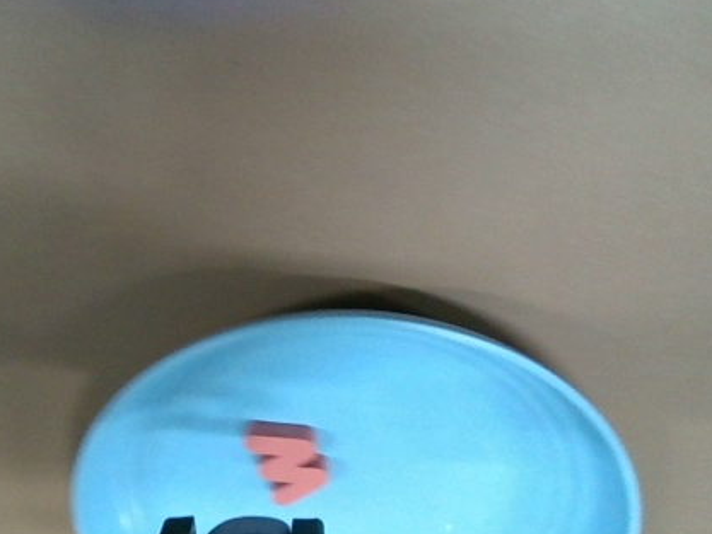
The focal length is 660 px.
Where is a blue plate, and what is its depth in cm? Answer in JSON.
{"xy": [466, 481], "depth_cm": 23.9}
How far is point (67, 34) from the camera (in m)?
0.174
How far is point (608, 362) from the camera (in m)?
0.214
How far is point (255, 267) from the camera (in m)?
0.206
